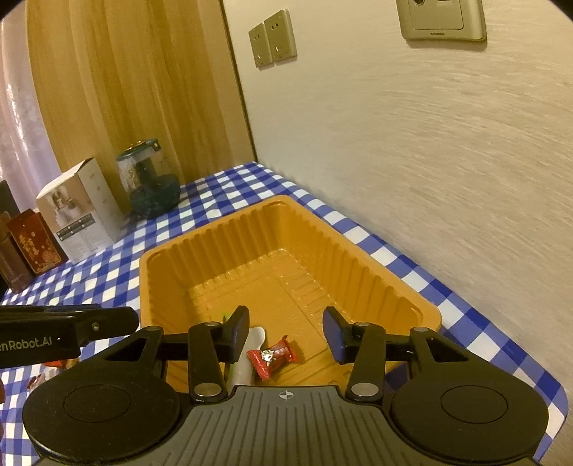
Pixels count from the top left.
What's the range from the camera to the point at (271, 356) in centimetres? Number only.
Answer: 22.1
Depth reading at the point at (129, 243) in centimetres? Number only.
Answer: 49.1
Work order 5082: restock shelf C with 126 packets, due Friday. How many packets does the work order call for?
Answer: 126 packets
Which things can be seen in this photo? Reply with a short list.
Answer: bin, checked tablecloth, box, jar, black gripper
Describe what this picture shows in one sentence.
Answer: A black gripper is held over a yellow-orange bin with a few small items in it, on a table with a blue and white checked cloth beside a pale wall.
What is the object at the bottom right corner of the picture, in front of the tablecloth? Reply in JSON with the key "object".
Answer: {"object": "black gripper"}
